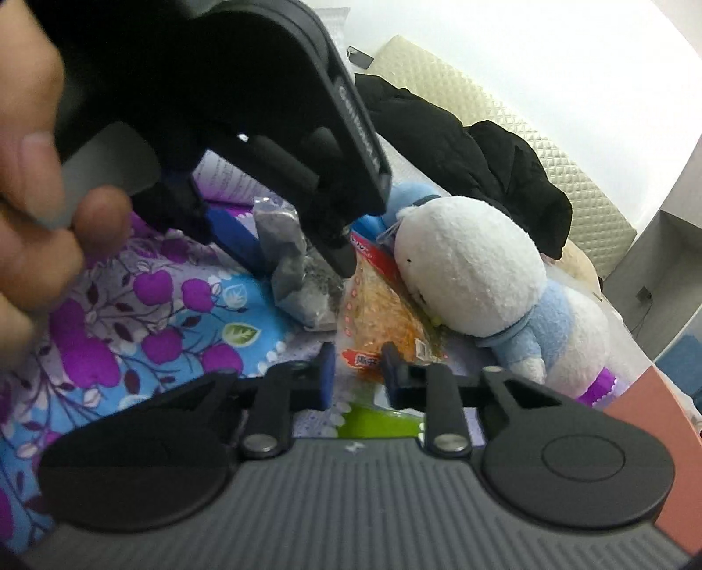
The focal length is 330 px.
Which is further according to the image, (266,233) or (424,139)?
(424,139)

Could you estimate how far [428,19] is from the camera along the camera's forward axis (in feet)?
4.745

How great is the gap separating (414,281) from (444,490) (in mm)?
235

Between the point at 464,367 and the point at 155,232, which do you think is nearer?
the point at 155,232

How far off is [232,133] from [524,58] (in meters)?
2.001

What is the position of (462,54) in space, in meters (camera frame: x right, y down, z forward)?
(0.605, -1.232, 1.475)

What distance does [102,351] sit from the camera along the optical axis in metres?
0.103

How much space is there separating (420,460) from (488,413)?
0.033 m

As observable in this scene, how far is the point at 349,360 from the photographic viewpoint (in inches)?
7.06

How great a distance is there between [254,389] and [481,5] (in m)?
2.160

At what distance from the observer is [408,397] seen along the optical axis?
0.299 ft

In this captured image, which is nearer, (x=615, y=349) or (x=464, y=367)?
(x=464, y=367)

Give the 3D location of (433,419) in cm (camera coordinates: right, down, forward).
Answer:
(1.7, 3.2, 6.5)

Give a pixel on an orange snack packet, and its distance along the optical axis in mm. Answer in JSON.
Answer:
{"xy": [382, 325], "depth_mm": 202}

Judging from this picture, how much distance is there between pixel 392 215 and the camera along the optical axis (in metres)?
0.320

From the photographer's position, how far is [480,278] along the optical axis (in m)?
0.234

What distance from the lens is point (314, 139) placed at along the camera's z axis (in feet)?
0.332

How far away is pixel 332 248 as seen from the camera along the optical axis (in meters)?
0.162
